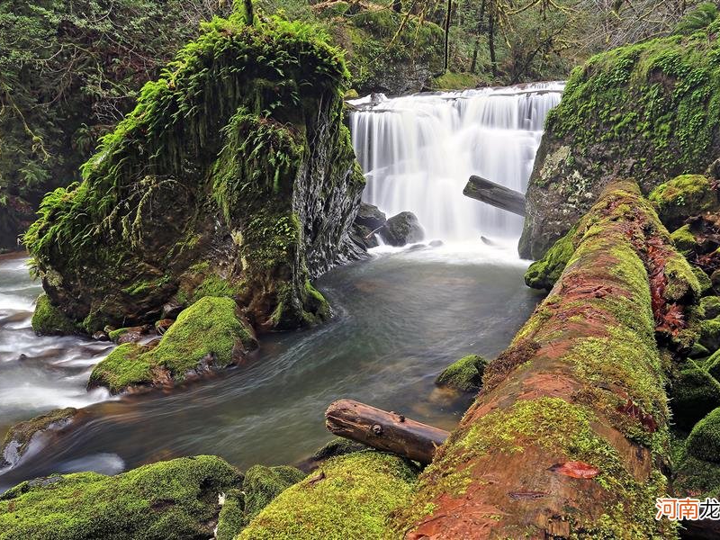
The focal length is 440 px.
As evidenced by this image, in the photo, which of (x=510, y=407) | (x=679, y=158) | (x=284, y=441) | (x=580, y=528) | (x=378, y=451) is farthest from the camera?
(x=679, y=158)

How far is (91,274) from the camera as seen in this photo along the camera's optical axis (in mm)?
8183

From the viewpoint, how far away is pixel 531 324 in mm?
3487

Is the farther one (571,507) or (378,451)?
(378,451)

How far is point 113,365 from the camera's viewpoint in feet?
21.3

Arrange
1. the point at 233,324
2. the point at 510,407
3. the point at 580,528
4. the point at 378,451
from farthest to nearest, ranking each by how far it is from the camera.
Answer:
the point at 233,324, the point at 378,451, the point at 510,407, the point at 580,528

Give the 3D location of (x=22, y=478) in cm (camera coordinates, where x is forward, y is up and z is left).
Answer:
(466, -228, 369)

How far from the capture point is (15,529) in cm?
280

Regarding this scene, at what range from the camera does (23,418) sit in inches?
230

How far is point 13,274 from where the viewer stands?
12.4 meters

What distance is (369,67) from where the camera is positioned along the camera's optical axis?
23088 millimetres

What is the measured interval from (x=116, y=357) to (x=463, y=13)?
23.4 meters

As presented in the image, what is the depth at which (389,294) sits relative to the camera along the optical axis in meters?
11.1

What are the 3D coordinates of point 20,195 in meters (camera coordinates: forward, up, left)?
(15.13, 2.64, 12.09)

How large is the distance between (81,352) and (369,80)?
20.4 m

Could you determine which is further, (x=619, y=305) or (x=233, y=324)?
(x=233, y=324)

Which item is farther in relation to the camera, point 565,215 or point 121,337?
point 565,215

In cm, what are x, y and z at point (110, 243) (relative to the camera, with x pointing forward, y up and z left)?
(827, 51, 483)

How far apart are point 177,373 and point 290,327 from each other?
8.35 ft

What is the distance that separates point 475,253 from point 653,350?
1187 centimetres

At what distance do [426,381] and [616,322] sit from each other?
396 cm

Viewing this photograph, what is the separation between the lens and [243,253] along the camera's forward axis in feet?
27.8

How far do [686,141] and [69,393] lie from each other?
42.5 ft
